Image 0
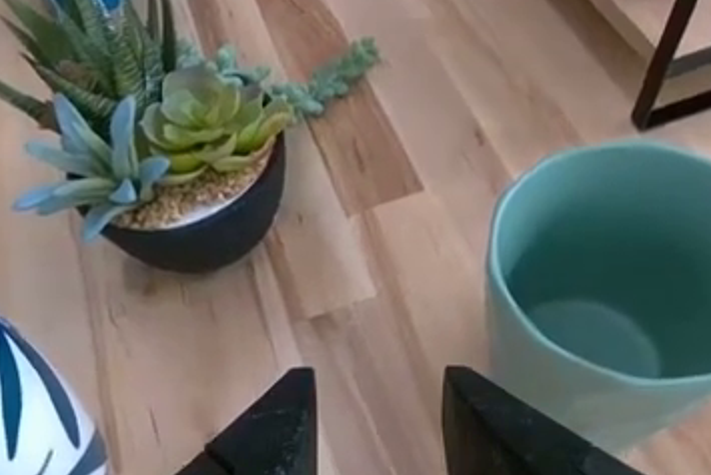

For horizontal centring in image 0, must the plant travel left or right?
Right
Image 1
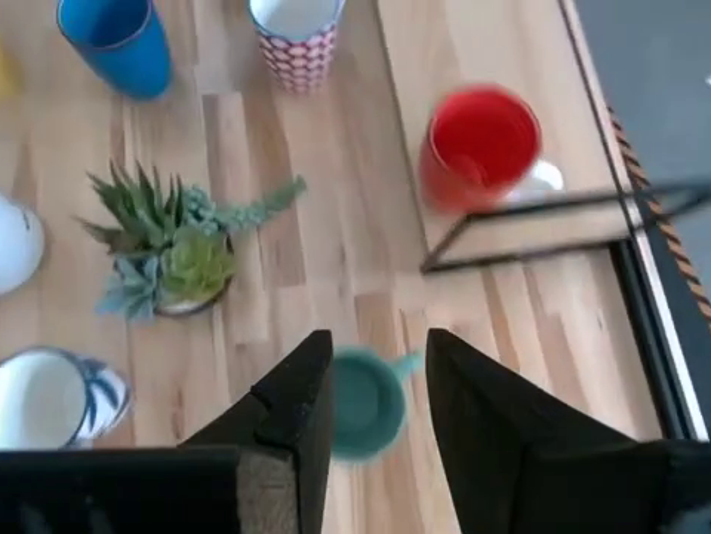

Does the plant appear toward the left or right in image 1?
Left
